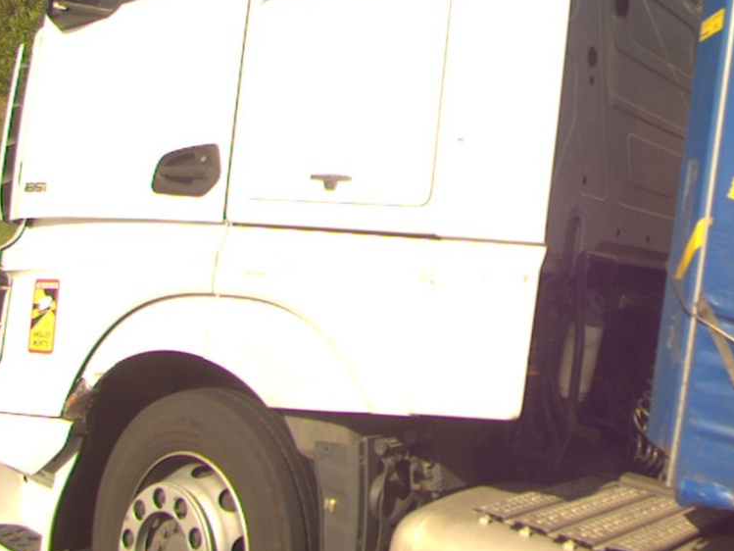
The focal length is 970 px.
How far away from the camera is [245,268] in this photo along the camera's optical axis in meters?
2.91

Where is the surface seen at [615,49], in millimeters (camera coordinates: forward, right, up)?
(2918, 783, 678)

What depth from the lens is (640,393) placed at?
4.23 meters

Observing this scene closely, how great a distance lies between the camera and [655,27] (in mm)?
3207

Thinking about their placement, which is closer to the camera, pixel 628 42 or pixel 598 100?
pixel 598 100

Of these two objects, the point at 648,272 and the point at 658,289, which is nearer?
the point at 648,272

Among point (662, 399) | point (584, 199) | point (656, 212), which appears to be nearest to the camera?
point (584, 199)

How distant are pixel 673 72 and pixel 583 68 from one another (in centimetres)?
78

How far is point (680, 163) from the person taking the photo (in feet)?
11.4

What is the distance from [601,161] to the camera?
289 cm

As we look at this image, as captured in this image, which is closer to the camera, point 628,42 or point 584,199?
point 584,199

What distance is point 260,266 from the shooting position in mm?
3016

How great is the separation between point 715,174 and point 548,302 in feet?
1.89

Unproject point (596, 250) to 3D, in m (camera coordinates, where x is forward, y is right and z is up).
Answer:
(2.84, 0.70, 0.07)

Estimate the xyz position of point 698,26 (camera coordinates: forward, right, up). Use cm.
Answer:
(349, 126, 90)

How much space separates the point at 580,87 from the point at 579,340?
0.71 meters

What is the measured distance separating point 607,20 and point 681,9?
0.70 meters

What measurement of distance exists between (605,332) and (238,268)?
1.09 meters

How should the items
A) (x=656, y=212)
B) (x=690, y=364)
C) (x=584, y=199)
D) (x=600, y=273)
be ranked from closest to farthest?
(x=690, y=364), (x=600, y=273), (x=584, y=199), (x=656, y=212)

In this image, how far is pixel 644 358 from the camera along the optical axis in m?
4.46

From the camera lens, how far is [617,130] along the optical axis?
3010mm

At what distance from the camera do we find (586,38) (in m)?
2.73

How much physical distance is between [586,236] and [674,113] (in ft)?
2.96
